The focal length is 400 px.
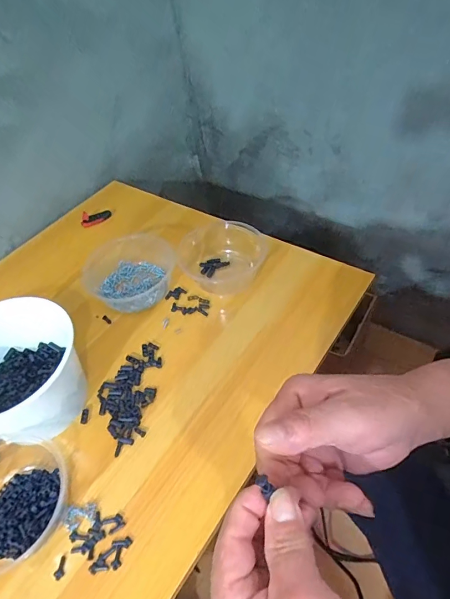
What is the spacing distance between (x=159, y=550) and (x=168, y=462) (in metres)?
0.09

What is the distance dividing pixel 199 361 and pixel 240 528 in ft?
1.09

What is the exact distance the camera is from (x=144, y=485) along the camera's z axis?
17.75 inches

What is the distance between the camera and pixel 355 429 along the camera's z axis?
0.24 meters

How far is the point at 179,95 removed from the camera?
0.92 metres

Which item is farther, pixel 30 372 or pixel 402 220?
pixel 402 220

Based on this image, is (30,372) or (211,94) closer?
(30,372)

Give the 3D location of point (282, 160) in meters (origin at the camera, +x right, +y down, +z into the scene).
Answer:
(0.138, -0.331, 0.950)

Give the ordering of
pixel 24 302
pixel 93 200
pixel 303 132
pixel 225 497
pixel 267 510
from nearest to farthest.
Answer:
pixel 267 510
pixel 225 497
pixel 24 302
pixel 93 200
pixel 303 132

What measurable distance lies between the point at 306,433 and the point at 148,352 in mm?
360

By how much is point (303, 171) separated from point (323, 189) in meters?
0.07

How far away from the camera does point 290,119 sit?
834 millimetres

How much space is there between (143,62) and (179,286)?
0.56m

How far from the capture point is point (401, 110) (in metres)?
0.69

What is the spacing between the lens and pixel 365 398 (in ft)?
0.82

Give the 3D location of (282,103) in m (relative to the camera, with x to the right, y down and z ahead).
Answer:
(0.118, -0.401, 0.816)

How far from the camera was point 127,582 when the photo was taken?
39.5 centimetres

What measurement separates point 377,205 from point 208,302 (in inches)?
19.94

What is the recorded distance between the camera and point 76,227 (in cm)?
74.9

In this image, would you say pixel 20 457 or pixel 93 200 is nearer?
pixel 20 457

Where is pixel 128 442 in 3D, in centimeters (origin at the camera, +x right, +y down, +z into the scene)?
(-11.6, 17.2, 48.0)

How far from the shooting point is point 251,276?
0.62 meters

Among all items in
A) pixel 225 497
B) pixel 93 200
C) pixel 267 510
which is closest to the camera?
pixel 267 510
